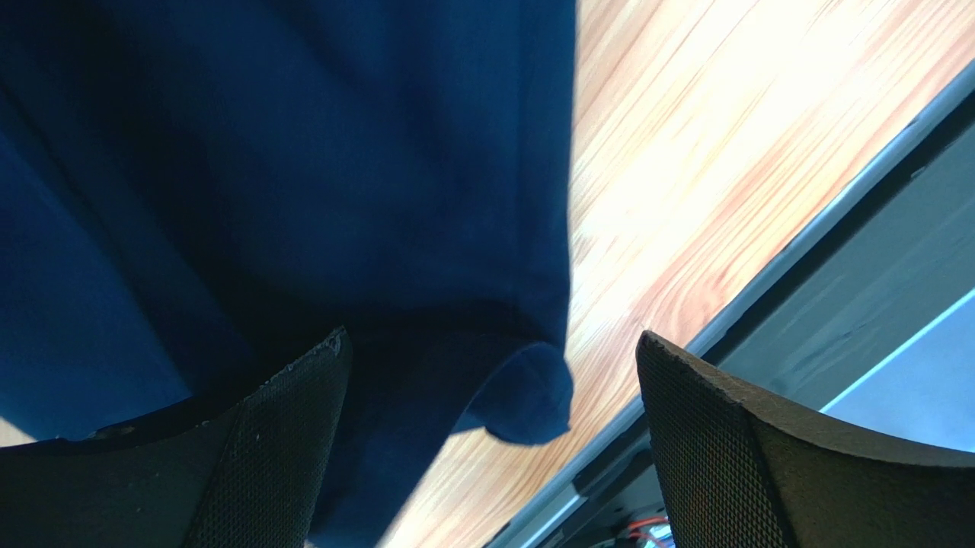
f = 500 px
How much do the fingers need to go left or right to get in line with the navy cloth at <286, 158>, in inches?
left 1.9

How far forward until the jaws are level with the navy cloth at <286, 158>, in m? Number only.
0.016

